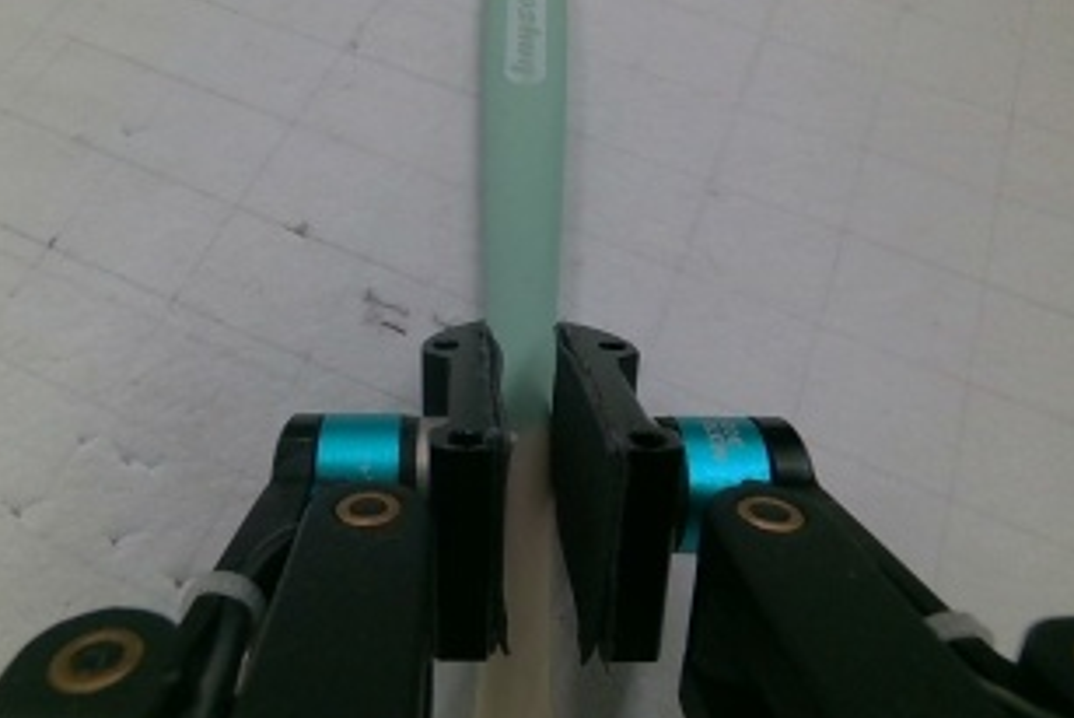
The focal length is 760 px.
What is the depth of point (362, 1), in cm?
15.0
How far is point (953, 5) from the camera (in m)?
0.155
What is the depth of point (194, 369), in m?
0.117
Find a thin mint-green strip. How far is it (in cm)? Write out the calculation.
Position in the image: (523, 54)
Endpoints: (481, 182), (561, 182)
Span in pixels = 561 - 481 = 80 px
Real span ≈ 1.4 cm
Depth = focal length × real span / span in pixels = 760 × 1.4 / 80 = 13.3 cm
